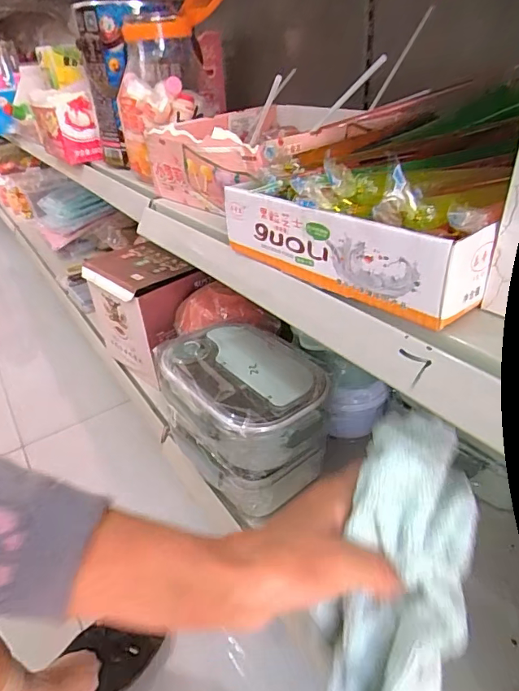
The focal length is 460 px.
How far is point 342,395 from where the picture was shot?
1.856 ft

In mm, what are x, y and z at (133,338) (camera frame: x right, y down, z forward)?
(-192, -10, 701)

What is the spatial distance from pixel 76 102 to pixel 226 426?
1.650 feet

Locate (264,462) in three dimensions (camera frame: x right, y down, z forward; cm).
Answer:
(0.5, 11.8, 46.4)

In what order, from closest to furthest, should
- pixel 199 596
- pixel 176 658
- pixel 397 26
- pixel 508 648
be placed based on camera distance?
pixel 199 596
pixel 508 648
pixel 176 658
pixel 397 26

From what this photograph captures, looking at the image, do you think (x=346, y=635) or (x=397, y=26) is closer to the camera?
(x=346, y=635)

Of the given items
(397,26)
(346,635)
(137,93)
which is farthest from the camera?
(397,26)

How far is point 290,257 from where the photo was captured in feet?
0.999

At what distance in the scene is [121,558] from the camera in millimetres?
245

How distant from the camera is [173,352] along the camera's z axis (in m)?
0.530

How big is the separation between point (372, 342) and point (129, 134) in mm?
405

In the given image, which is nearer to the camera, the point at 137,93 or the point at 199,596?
the point at 199,596

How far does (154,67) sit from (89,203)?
2.390 ft

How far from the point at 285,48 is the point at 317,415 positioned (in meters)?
0.663

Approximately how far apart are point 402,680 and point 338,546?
7.0 centimetres

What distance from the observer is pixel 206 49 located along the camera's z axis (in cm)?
69.7

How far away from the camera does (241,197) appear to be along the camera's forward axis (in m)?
0.320

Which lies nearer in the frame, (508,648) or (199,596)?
(199,596)

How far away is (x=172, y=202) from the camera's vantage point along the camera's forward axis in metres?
0.479

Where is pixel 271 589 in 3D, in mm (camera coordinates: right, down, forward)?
(6, 128, 242)

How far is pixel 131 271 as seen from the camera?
67.8 centimetres

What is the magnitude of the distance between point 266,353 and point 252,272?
7.81 inches

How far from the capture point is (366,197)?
25.9cm
